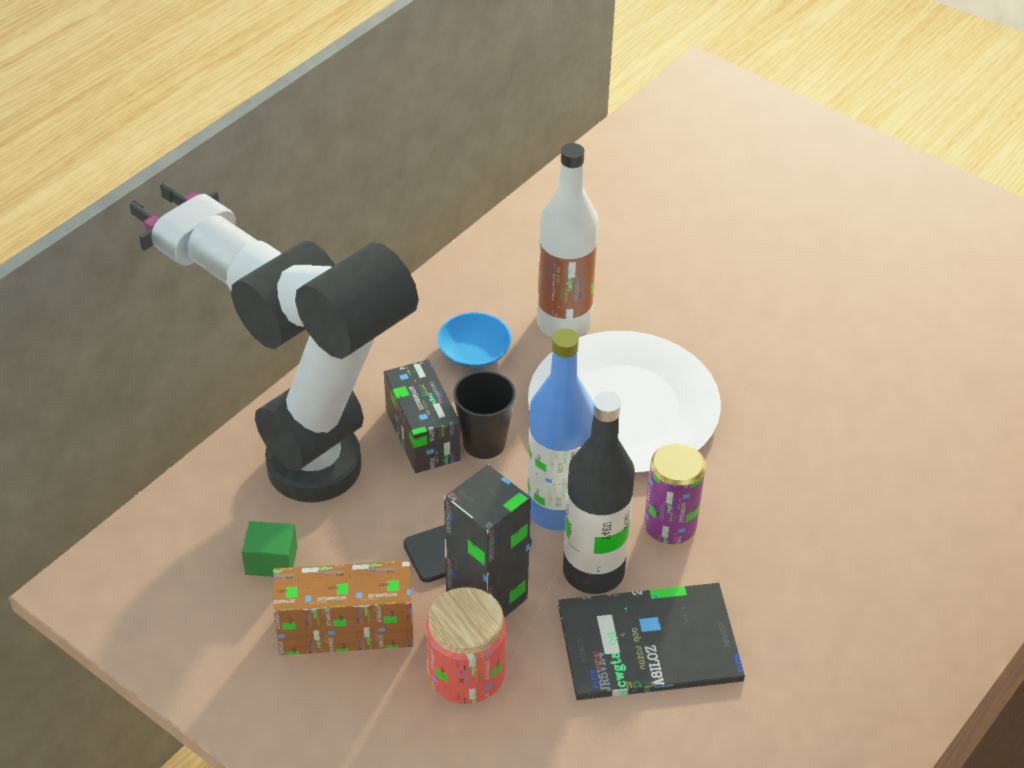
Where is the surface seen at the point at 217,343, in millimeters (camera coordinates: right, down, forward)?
(-419, -58, 2478)

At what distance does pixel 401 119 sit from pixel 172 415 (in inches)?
21.72

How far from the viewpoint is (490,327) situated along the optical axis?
2385mm

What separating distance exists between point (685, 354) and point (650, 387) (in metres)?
0.072

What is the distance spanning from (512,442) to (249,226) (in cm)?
49.0

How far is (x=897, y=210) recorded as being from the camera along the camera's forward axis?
2585 millimetres

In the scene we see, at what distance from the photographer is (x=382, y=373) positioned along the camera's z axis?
2341mm

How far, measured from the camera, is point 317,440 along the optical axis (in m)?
2.116

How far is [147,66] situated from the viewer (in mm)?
4268

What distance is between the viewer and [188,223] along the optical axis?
2090 mm

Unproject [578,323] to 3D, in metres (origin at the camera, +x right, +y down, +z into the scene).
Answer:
(0.091, -0.082, 2.373)

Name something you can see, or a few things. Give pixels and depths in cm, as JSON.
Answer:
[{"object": "jar", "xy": [466, 645], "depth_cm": 190.6}, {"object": "book", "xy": [649, 641], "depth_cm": 203.5}]

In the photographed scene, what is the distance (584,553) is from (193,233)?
60.1 cm

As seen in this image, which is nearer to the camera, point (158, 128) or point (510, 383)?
point (510, 383)

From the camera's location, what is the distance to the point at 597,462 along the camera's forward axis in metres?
1.944

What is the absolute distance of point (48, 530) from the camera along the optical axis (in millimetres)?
2369

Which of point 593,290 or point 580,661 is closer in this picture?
point 580,661

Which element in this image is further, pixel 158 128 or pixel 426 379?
pixel 158 128
